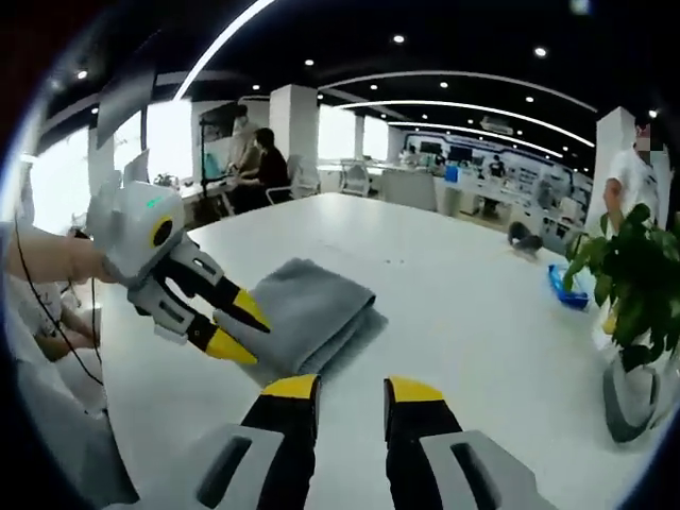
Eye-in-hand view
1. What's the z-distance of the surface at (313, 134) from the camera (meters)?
~3.98 metres
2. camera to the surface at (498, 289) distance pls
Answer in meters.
~0.40 metres
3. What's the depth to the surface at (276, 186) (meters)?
~2.08 metres
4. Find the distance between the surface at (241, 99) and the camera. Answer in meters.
~3.39 metres
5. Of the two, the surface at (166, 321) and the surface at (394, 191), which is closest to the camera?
the surface at (166, 321)
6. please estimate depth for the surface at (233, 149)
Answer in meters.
~2.18 metres
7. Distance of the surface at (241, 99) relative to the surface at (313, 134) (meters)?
~1.91 metres
